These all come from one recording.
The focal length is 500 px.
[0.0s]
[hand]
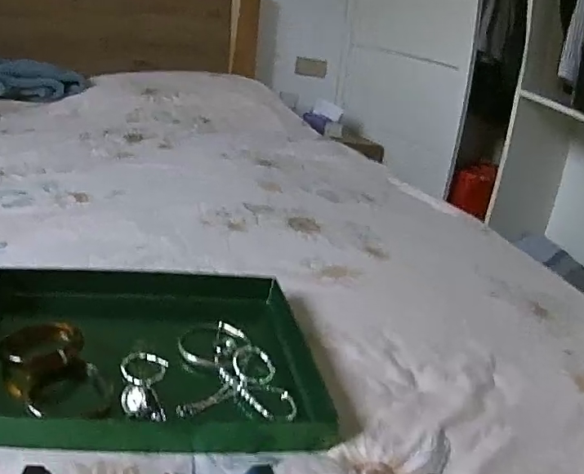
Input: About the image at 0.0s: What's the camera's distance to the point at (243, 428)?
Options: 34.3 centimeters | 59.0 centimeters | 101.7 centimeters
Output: 34.3 centimeters
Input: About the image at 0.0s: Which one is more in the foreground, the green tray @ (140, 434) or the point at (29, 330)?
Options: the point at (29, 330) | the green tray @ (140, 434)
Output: the green tray @ (140, 434)
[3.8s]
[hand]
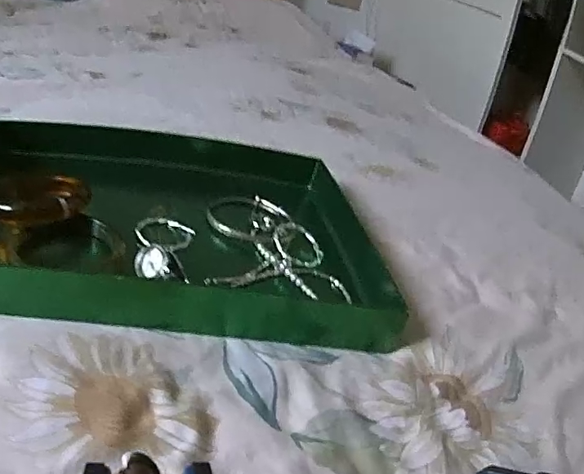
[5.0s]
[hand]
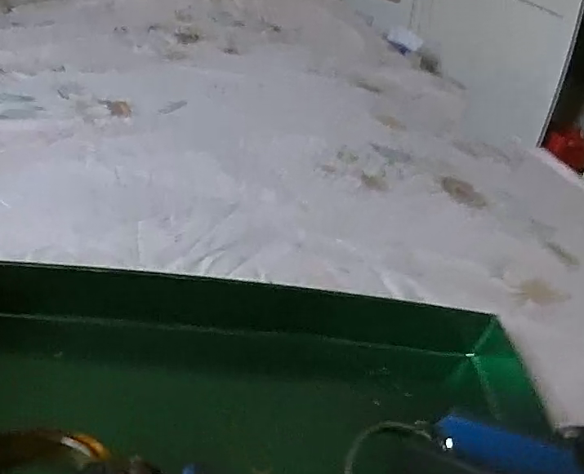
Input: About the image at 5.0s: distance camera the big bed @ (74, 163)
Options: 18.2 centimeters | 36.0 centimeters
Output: 36.0 centimeters
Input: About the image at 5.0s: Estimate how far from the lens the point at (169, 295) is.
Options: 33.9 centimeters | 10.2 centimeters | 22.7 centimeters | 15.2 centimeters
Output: 22.7 centimeters
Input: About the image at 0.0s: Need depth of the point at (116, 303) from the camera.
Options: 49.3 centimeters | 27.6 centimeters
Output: 49.3 centimeters
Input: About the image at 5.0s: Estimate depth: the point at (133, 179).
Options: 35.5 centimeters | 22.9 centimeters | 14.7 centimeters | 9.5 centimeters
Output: 35.5 centimeters
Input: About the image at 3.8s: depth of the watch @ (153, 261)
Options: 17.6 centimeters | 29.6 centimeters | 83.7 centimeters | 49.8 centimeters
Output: 29.6 centimeters
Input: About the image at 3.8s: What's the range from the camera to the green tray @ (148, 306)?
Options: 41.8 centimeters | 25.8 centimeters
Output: 25.8 centimeters
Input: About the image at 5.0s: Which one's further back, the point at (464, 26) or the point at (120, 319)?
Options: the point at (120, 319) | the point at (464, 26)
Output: the point at (464, 26)
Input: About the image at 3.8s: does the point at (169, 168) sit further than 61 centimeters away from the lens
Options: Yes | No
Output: No
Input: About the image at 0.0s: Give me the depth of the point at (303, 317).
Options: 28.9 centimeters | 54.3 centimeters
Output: 54.3 centimeters
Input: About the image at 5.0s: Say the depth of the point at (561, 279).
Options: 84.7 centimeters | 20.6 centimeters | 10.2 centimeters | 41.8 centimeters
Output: 41.8 centimeters
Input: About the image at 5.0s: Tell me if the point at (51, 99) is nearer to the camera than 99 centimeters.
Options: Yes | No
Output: Yes
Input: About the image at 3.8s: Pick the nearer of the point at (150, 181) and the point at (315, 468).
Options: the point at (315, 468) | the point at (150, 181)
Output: the point at (315, 468)
